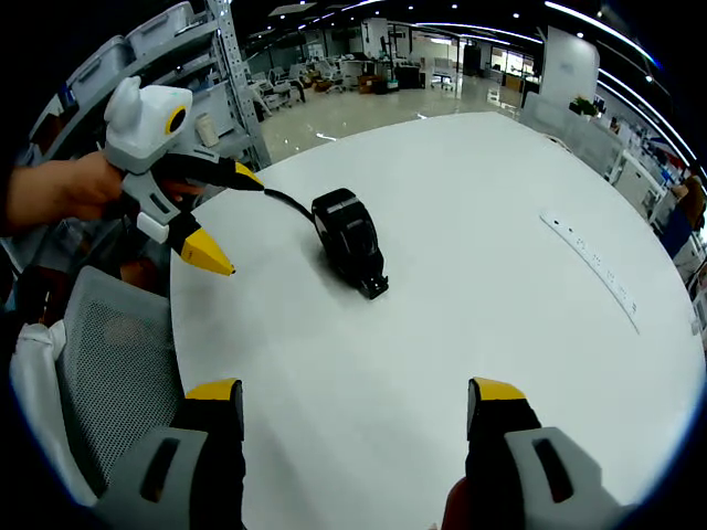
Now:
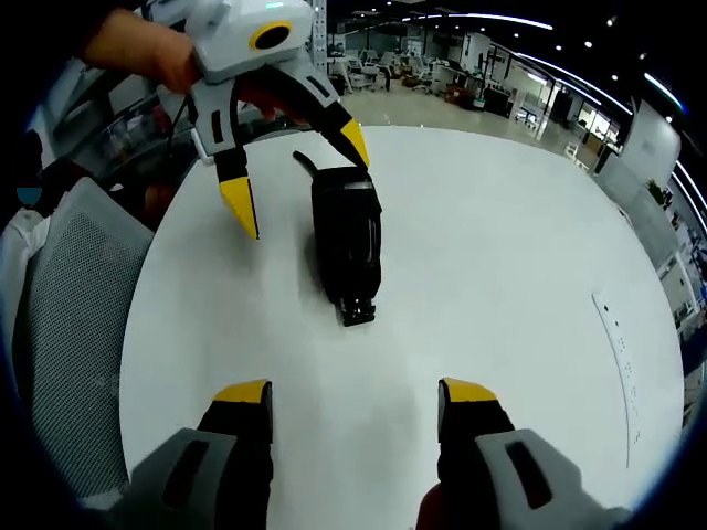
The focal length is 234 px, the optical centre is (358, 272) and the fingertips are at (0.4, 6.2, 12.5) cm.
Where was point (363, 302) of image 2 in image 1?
[377, 278]
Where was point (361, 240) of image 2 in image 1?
[364, 237]
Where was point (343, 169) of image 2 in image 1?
[335, 193]
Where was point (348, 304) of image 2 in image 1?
[368, 283]
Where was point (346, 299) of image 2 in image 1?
[365, 280]
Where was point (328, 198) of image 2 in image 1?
[334, 215]
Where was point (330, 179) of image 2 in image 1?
[328, 201]
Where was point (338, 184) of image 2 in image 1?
[336, 204]
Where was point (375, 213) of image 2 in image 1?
[367, 217]
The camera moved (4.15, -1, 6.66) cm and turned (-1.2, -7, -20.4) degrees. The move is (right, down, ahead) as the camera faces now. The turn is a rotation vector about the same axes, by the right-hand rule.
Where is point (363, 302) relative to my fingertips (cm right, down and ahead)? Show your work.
In image 1: (377, 278)
Lens distortion: small
Without the rotation = (377, 278) rotated by (1.2, 7, 20.4) degrees = (403, 285)
Parallax in x = 403 - 363 = 40 px
Pixels from centre = 403 - 358 = 45 px
Depth = (focal length * move right - pixels from centre * move ahead) / parallax = (234 * 4.15 - 45 * 6.66) / 40 = (971.1 - 299.7) / 40 = 671.4 / 40 = 16.8 cm
Right of the camera = (x - centre x) * depth / focal length = (363 - 358) * 16.8 / 234 = 0.4 cm
Down from the camera = (y - centre y) * depth / focal length = (302 - 272) * 16.8 / 234 = 2.2 cm
Offset = (right, down, depth) - fingertips = (0.4, 2.2, 16.8) - (0.4, 6.2, 12.5) = (0.0, -4.0, 4.3) cm
Would the fingertips close on that exact spot? no
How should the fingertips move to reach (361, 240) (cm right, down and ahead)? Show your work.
In image 1: (364, 237)
Lens distortion: small
Without the rotation = (364, 237) rotated by (1.2, 7, 20.4) degrees = (405, 241)
Parallax in x = 405 - 361 = 44 px
Pixels from centre = 405 - 358 = 47 px
Depth = (focal length * move right - pixels from centre * move ahead) / parallax = (234 * 4.15 - 47 * 6.66) / 44 = (971.1 - 313.02) / 44 = 658.08 / 44 = 15.0 cm
Right of the camera = (x - centre x) * depth / focal length = (361 - 358) * 15.0 / 234 = 0.2 cm
Down from the camera = (y - centre y) * depth / focal length = (240 - 272) * 15.0 / 234 = -2.1 cm
Offset = (right, down, depth) - fingertips = (0.2, -2.1, 15.0) - (0.4, 6.2, 12.5) = (-0.2, -8.3, 2.5) cm
Would the fingertips close on that exact spot? no
